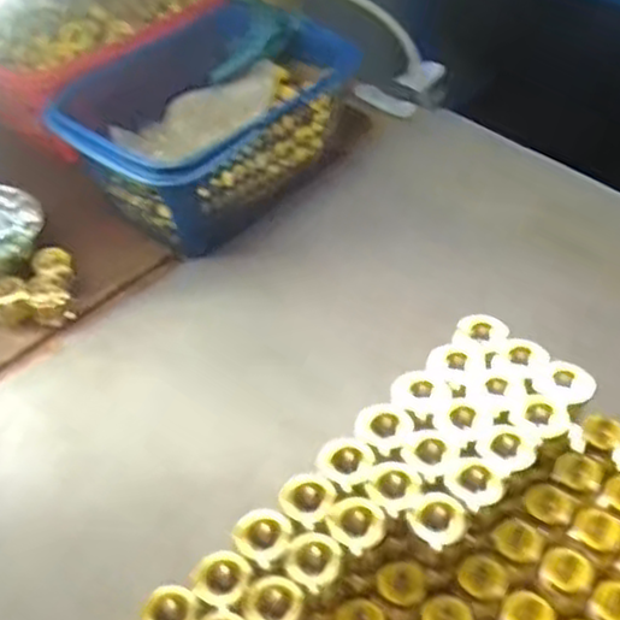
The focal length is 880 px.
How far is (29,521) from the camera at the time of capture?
595 millimetres

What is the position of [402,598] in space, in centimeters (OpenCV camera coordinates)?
(5.1, 15.8, 47.6)

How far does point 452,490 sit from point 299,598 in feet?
0.351

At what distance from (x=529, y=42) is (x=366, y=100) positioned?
0.583 meters

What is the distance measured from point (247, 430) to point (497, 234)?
0.931 feet

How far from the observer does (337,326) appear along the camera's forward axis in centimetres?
67.7

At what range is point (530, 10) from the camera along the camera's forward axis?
1331 mm

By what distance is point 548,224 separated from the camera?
2.443ft

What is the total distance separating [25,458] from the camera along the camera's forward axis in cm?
62.9

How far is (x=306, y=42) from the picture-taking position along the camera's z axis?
2.572 feet

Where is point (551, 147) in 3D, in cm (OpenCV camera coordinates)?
(41.5, -27.8, 148.6)

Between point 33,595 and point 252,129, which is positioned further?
point 252,129

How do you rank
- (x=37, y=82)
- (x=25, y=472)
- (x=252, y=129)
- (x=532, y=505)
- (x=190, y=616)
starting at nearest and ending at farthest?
(x=190, y=616) → (x=532, y=505) → (x=25, y=472) → (x=252, y=129) → (x=37, y=82)

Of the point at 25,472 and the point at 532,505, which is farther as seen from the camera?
the point at 25,472

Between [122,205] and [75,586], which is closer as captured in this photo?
[75,586]

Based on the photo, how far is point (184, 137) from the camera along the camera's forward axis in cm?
77.5

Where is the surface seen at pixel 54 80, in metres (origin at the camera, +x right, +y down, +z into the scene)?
(-0.222, -0.201, 0.779)

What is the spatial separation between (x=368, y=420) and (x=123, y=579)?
19.0 cm

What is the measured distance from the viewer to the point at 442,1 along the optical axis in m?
1.312

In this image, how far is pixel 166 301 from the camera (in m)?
0.715

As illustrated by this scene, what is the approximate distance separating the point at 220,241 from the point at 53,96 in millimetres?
186

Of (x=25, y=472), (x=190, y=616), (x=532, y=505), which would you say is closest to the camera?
(x=190, y=616)

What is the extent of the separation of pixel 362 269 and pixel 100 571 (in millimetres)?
308
